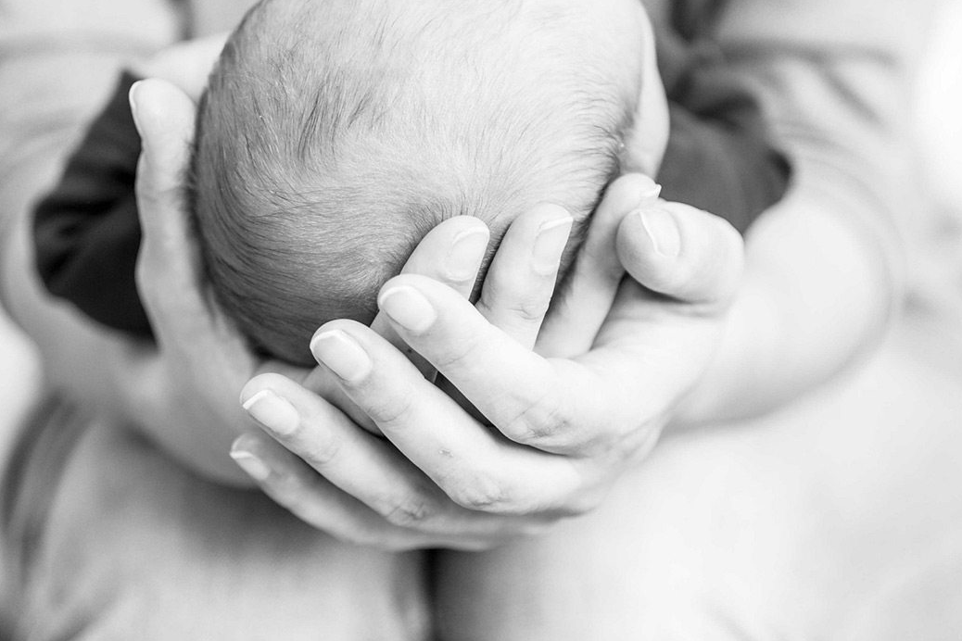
The range from the camera to the newborn baby at (406, 121) is 0.483 m.
